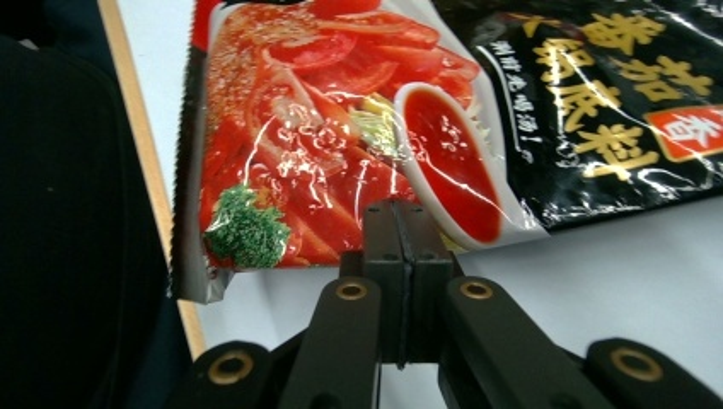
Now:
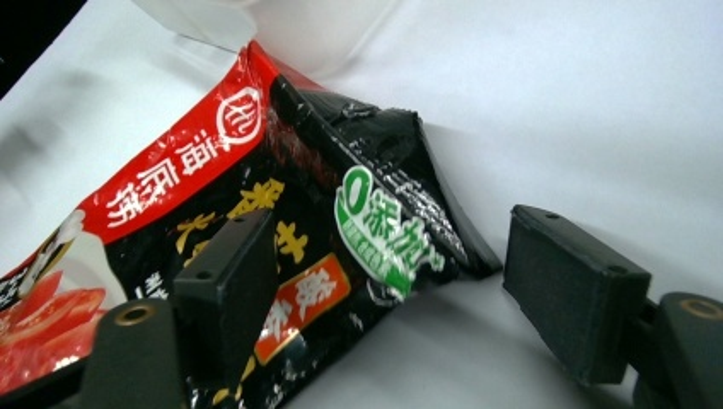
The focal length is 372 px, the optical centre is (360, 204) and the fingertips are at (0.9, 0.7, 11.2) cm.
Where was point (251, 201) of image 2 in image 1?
[611, 27]
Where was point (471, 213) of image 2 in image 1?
out of view
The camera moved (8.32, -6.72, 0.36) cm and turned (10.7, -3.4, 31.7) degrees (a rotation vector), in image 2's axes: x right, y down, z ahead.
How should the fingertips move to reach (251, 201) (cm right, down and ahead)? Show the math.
In image 1: (611, 27)
Lens distortion: small
Without the rotation = (611, 27) rotated by (-10.7, 3.4, -31.7) degrees = (511, -2)
Parallax in x = 511 − 251 = 260 px
Pixels from centre = 511 − 360 = 151 px
Depth = (focal length × move right − pixels from centre × move ahead) / parallax = (372 × 8.32 − 151 × 0.36) / 260 = (3095.04 − 54.36) / 260 = 3040.68 / 260 = 11.7 cm
Right of the camera = (x − centre x) × depth / focal length = (251 − 360) × 11.7 / 372 = -3.4 cm
Down from the camera = (y − centre y) × depth / focal length = (201 − 204) × 11.7 / 372 = -0.1 cm
From the fingertips = (right, down, depth) − fingertips = (-3.4, -0.1, 11.7) − (0.9, 0.7, 11.2) = (-4.3, -0.8, 0.5) cm
Would closing now pinch that exact spot? maybe
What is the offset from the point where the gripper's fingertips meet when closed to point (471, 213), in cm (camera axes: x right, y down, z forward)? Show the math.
In image 1: out of view, so can't triangulate
Depth by eye ≈ 12.1 cm
Right of the camera = (x − centre x) × depth / focal length = (471 − 360) × 12.1 / 372 = 3.6 cm
Down from the camera = (y − centre y) × depth / focal length = (213 − 204) × 12.1 / 372 = 0.3 cm
From the fingertips = (right, down, depth) − fingertips = (3.6, 0.3, 12.1) − (0.9, 0.7, 11.2) = (2.7, -0.4, 0.9) cm
Would closing now pinch that exact spot? maybe
